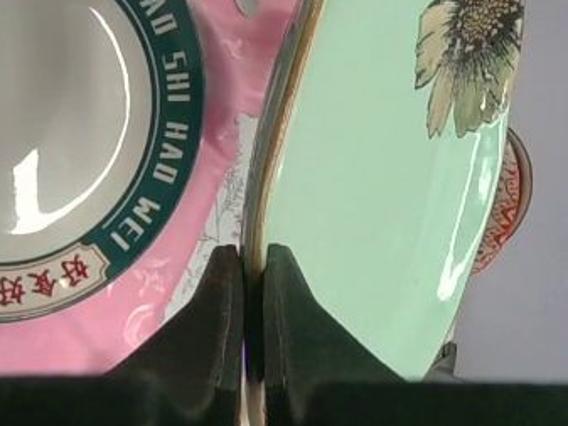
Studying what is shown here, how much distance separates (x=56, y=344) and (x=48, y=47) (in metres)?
0.16

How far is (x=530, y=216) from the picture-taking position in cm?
69.7

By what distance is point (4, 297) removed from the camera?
0.31 metres

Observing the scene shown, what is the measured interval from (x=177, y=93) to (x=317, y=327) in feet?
0.94

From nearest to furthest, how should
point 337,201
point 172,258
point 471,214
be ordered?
point 337,201, point 471,214, point 172,258

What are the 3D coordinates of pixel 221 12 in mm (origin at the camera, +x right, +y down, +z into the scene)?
(-37, -120, 389)

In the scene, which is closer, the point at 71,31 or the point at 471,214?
the point at 471,214

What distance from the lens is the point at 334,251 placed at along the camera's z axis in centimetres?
18.7

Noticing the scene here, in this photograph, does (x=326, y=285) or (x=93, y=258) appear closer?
(x=326, y=285)

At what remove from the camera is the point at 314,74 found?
0.520 ft

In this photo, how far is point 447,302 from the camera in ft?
0.87

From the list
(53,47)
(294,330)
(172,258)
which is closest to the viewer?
(294,330)

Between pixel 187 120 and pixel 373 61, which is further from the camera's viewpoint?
pixel 187 120

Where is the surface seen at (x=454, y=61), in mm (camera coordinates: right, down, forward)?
(59, -53, 230)

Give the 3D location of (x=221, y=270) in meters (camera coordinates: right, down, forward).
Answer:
(-0.012, 0.010, 0.123)

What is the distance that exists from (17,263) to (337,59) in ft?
0.72

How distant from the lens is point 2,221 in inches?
12.33

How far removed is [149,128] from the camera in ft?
1.19

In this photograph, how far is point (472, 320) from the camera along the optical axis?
771mm

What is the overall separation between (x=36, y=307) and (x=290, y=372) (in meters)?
0.28

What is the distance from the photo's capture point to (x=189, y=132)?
37.2 cm

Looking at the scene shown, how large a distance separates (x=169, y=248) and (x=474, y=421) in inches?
14.40

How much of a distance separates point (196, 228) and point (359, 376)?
0.33 meters
